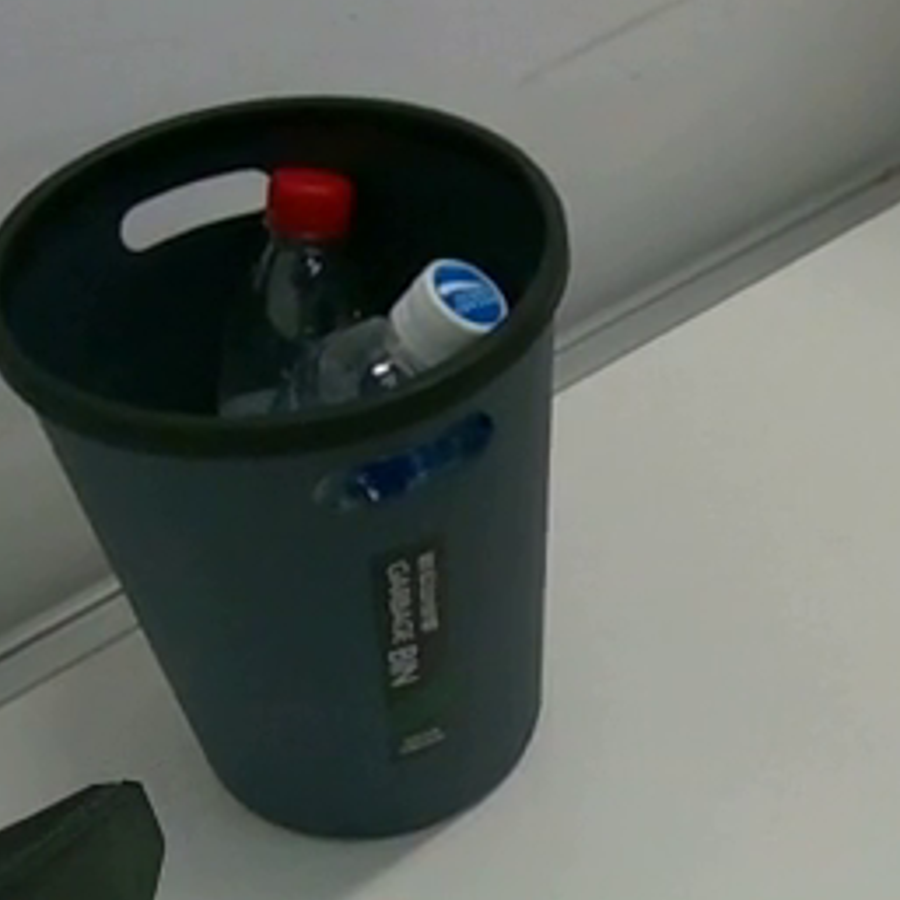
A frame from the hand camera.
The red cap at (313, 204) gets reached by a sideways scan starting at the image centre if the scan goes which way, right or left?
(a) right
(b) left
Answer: b
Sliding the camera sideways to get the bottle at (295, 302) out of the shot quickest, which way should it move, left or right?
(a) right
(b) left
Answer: a
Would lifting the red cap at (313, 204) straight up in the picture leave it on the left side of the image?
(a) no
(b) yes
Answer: b
